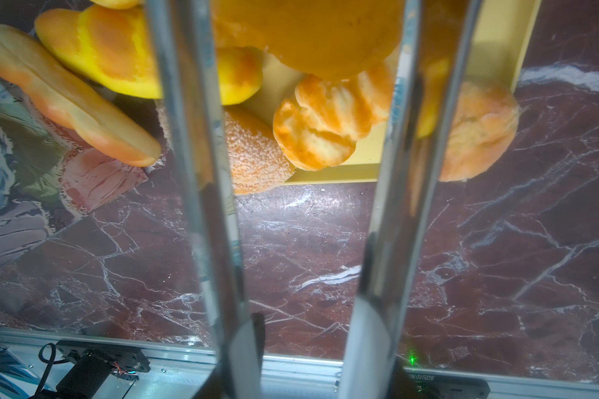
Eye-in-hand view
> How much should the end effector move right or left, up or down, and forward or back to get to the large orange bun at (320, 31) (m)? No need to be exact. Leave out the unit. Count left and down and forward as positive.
[0.00, -0.10, 0.04]
